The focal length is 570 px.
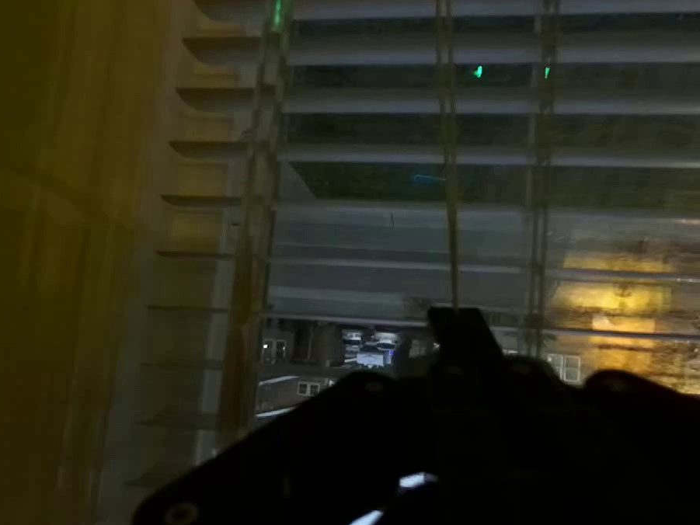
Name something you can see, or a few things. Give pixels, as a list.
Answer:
- ladder string (540, 144)
- blinds (382, 103)
- yellow glow (625, 299)
- cord (452, 220)

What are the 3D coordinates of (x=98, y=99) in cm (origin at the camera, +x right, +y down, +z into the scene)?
(-8.4, -5.4, 19.2)

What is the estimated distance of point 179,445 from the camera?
20.7cm

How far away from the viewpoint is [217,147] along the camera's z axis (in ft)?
0.720

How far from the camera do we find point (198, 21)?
0.218m

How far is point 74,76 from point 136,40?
0.081ft

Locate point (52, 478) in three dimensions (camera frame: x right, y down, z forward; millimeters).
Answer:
(-95, 69, 181)

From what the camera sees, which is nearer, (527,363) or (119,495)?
(527,363)

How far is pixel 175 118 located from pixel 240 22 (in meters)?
0.046

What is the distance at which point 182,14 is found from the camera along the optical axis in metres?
0.215

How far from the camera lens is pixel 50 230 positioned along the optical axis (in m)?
0.185

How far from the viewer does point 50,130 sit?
18.7 centimetres

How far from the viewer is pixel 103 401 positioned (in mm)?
191

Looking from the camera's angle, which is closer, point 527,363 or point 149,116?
point 527,363

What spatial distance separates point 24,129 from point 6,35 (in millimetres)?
32

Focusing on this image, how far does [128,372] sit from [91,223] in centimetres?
5.2

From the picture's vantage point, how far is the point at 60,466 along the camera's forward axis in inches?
7.19
